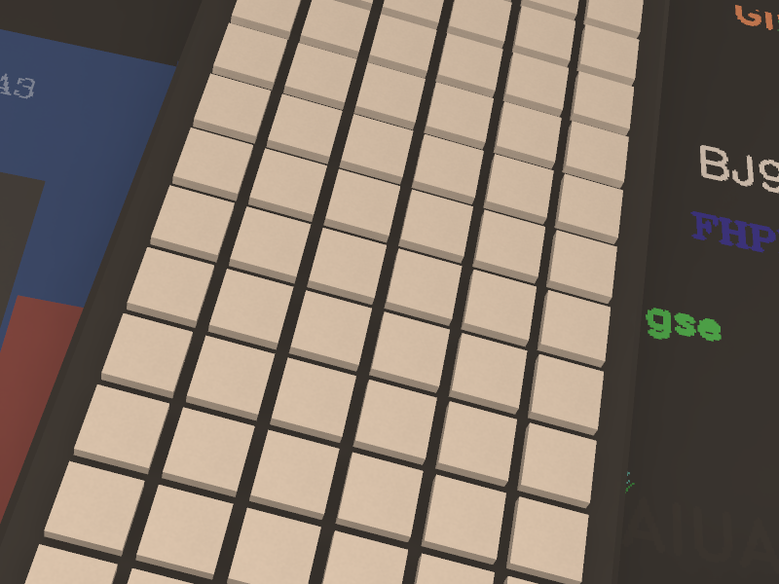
How far is the point at (220, 82) from me, looking through this camera in centimetres?
Approximately 34.4 cm.
Measure the straight-line distance from the point at (253, 24) to the point at (471, 56). Use centimetres.
Approximately 6.0 cm.
What depth would a depth sensor at the camera report for the point at (471, 56) in centimetres?
Approximately 36.8 cm.
The point at (253, 24) — depth in centimetres?
Approximately 35.9 cm.
What distance separates the point at (682, 582) from the point at (220, 82) in centimetres?
Approximately 16.7 cm.
what's the real distance the point at (183, 77) to the point at (597, 140)
Use centimetres.
Approximately 11.0 cm.
Find the depth of the point at (597, 140). Use centimetres.
Approximately 36.0 cm.
